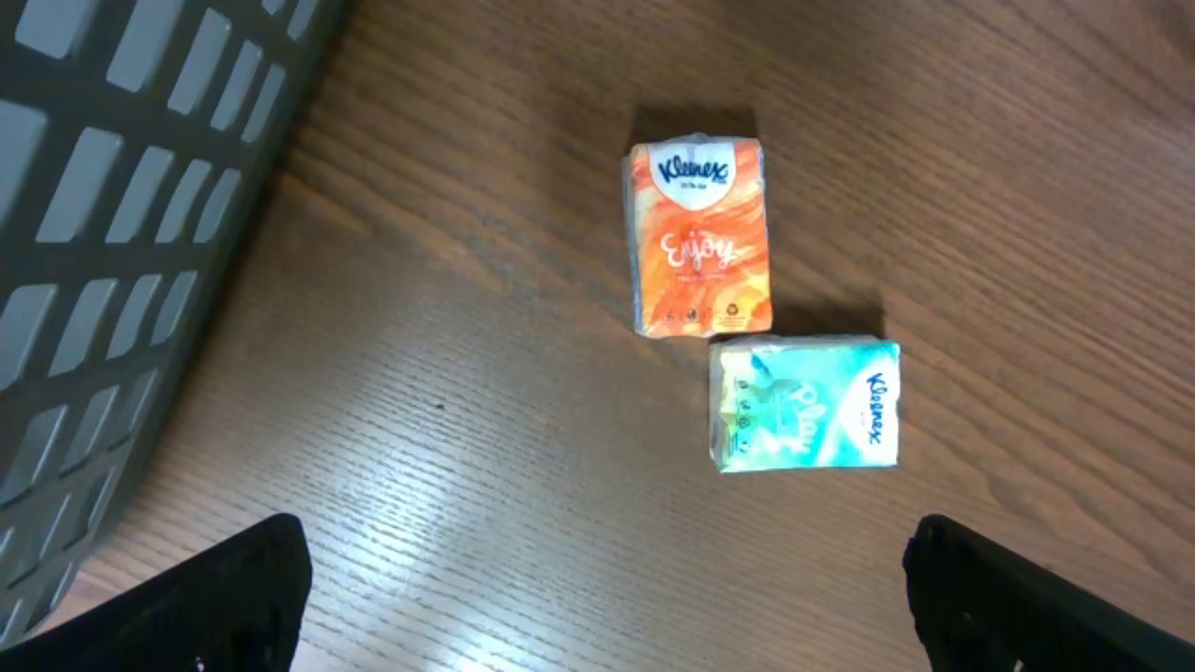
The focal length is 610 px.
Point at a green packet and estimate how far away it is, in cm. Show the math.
Location: (803, 391)
Endpoints: (712, 404), (897, 404)
Size in pixels = 897 − 712 = 185 px
Physical size ≈ 7.4 cm
Distance from the camera = focal length × physical size / size in pixels = 610 × 7.4 / 185 = 24.4 cm
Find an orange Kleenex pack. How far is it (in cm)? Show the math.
Location: (695, 174)
Endpoints: (691, 137), (703, 336)
Size in pixels = √((703 − 691)² + (336 − 137)²) = 199 px
Physical size ≈ 7.6 cm
Distance from the camera = focal length × physical size / size in pixels = 610 × 7.6 / 199 = 23.3 cm
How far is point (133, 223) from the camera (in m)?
0.158
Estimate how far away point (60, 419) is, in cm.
16.8
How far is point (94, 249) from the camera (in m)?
0.147
